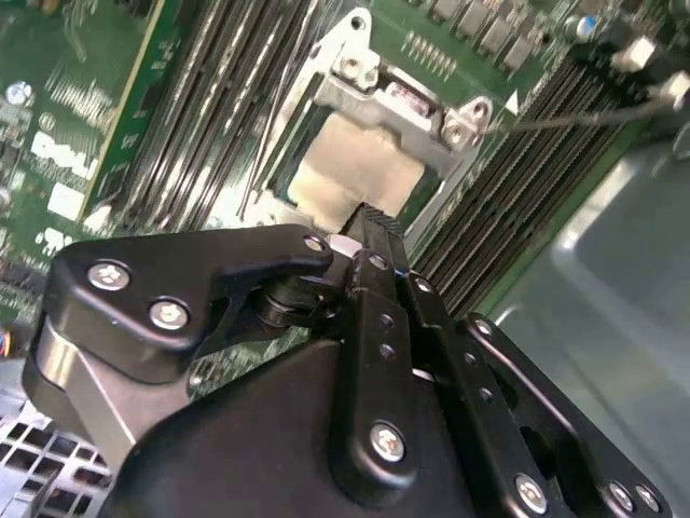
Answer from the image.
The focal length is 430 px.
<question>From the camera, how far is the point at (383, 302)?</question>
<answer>roughly 10.2 cm</answer>
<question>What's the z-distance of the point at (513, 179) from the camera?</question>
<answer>roughly 17.7 cm</answer>
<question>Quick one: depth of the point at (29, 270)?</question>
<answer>roughly 18.4 cm</answer>
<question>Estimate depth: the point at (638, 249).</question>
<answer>roughly 15.6 cm</answer>
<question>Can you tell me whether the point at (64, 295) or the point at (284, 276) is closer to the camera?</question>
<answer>the point at (64, 295)</answer>
